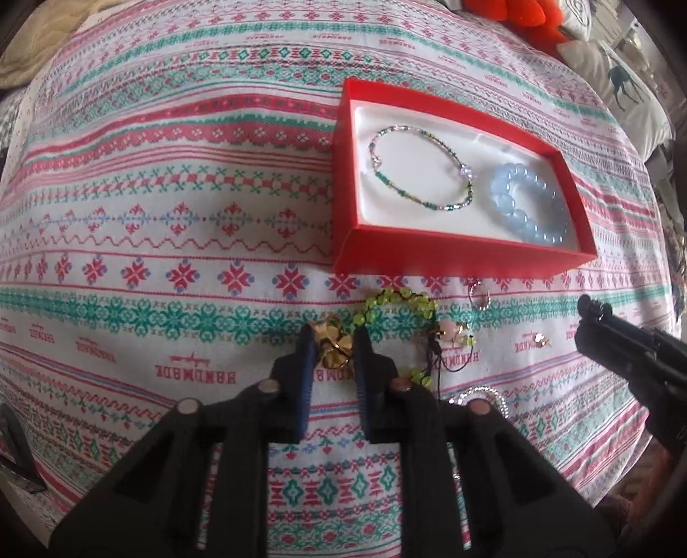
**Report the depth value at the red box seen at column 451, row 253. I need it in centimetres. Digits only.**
11.1

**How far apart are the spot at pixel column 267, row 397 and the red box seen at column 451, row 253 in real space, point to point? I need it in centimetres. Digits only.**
9.5

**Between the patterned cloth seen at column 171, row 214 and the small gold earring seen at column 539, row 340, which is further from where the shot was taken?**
small gold earring

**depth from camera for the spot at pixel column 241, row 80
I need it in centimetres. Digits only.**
15.2

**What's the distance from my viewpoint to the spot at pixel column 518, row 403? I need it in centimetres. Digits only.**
13.2

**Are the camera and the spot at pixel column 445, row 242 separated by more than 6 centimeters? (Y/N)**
Y

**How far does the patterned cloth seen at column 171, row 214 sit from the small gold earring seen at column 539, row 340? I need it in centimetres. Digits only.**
25.7

